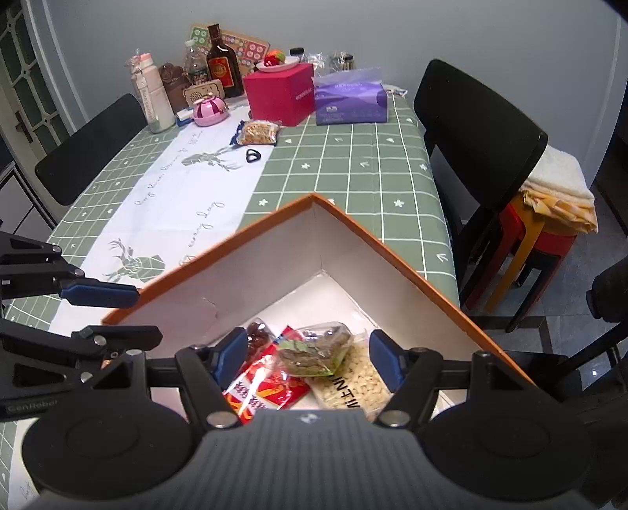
Prompt: Between the spot at <295, 137> and the spot at <307, 241>, which is nearer the lens? Format: JSON
Response: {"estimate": "spot at <307, 241>"}

Prompt: Between the spot at <66, 366> and the spot at <97, 123>, which is nearer the lens? Format: JSON
Response: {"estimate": "spot at <66, 366>"}

Prompt: Between the spot at <224, 327> and the spot at <452, 341>, which is nearer the lens? Format: JSON
Response: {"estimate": "spot at <452, 341>"}

Prompt: i need the depth for the spot at <334, 275>
Answer in meters. Format: JSON
Response: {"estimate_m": 0.309}

Prompt: Not the pixel distance, the real one: how far is the spot at <452, 341> from the spot at <295, 137> (meters)? Format: JSON
Response: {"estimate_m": 0.482}

Prompt: Roughly how far is the spot at <97, 123> from the spot at <334, 275> in the actual scene (meters)? Format: JSON
Response: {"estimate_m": 0.843}

